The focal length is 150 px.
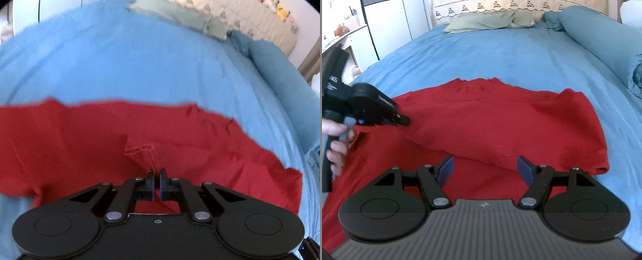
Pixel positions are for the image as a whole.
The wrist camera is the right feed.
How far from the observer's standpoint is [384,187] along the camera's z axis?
0.059 m

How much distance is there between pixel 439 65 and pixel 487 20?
0.801 metres

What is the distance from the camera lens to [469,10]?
127.3cm

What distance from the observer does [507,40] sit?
68.7 cm

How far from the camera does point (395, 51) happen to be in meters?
0.849

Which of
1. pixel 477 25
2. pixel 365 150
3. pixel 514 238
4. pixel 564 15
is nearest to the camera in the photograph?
pixel 514 238

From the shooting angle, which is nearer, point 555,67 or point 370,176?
point 370,176

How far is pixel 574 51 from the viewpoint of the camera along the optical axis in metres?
0.528

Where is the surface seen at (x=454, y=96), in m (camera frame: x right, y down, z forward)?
(-0.068, -0.070, 0.338)

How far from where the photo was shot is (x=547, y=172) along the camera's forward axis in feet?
0.273

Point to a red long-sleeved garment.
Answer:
(502, 124)

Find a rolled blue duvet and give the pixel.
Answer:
(602, 40)

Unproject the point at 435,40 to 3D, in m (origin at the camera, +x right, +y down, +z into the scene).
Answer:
(-0.342, -0.606, 0.894)

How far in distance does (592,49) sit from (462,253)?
2.554 ft

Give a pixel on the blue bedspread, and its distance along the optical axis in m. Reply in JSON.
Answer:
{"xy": [492, 56], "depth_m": 0.521}

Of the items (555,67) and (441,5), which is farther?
(441,5)

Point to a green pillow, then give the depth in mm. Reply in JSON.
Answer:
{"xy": [482, 21], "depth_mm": 993}

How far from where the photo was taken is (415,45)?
879 mm

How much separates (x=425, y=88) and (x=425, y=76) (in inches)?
3.35

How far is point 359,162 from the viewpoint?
0.733 ft

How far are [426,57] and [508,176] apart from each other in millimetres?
652
